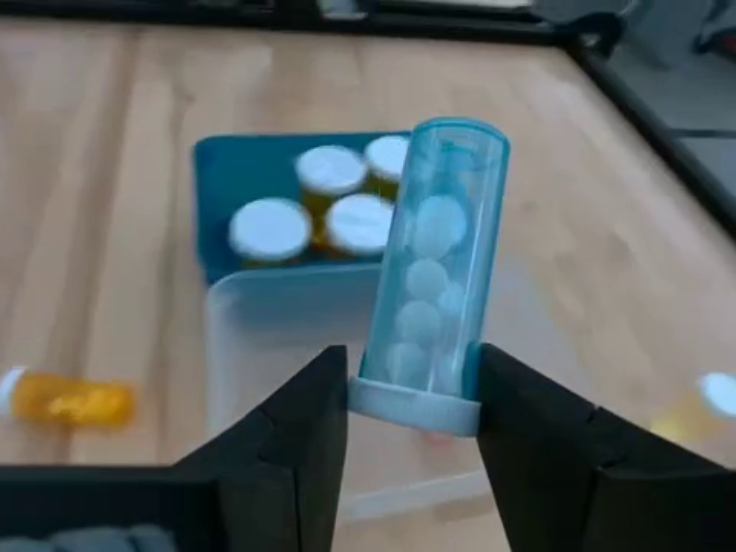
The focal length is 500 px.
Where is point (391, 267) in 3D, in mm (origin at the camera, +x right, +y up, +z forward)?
(5, 2, 103)

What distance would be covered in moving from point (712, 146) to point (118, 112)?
264.7 centimetres

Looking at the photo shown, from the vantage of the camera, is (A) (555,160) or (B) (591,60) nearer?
(A) (555,160)

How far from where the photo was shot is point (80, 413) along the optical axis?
26.0 centimetres

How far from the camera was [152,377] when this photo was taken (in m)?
0.290

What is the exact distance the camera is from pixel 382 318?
0.099m

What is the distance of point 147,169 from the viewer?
404 millimetres

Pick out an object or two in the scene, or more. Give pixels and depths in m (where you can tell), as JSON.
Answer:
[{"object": "clear bin", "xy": [267, 331]}, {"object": "slim teal bottle", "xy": [431, 276], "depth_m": 0.099}]

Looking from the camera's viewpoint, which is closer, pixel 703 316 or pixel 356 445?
pixel 356 445

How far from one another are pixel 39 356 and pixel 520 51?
25.39 inches

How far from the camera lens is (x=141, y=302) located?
0.322 m

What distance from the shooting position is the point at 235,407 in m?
0.287

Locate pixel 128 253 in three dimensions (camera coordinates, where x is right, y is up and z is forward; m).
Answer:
(-0.170, 0.016, 0.346)

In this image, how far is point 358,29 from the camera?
60.9 cm

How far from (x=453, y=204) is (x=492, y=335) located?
0.264m

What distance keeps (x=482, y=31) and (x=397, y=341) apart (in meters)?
0.661

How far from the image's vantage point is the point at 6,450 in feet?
0.828

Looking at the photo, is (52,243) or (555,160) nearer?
(52,243)
